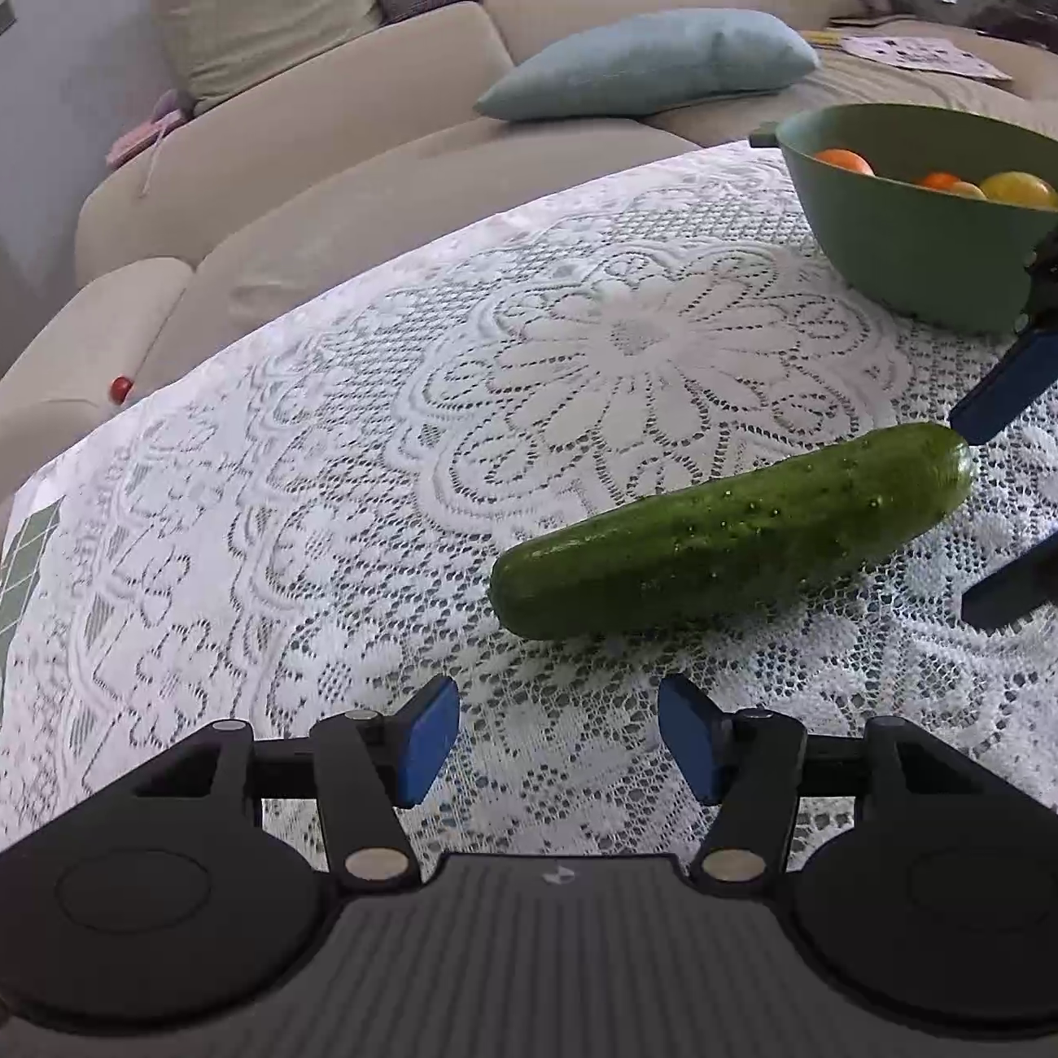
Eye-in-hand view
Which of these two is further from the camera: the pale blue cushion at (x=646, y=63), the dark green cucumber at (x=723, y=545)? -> The pale blue cushion is further away.
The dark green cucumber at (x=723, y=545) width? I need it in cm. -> Close to 3.6 cm.
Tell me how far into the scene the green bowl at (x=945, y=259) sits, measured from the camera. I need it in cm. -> Maybe 19.2 cm.
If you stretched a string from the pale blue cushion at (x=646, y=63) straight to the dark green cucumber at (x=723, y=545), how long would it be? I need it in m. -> I'd say 0.740 m.
